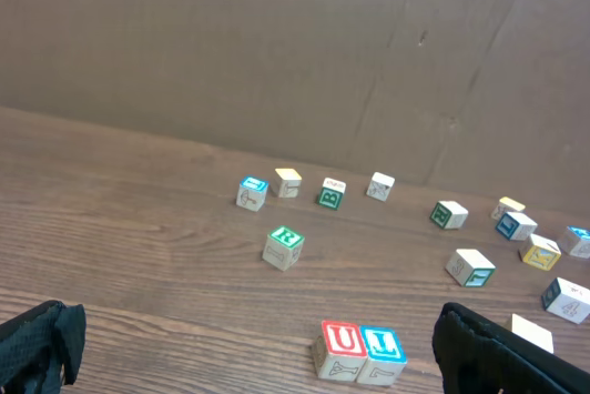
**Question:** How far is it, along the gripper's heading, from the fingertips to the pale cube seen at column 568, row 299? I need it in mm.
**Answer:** 217 millimeters

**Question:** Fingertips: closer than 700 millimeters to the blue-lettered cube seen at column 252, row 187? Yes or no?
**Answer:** Yes

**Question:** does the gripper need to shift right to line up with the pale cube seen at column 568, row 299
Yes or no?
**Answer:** Yes

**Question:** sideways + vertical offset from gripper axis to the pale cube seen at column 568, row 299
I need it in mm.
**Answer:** 337 millimeters to the right; 188 millimeters down

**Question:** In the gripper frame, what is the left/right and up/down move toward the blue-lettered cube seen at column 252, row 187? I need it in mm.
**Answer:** 9 millimeters to the right; 116 millimeters down

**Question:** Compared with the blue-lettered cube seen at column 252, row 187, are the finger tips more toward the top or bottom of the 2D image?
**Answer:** Bottom

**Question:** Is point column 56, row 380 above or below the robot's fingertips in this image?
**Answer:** Below

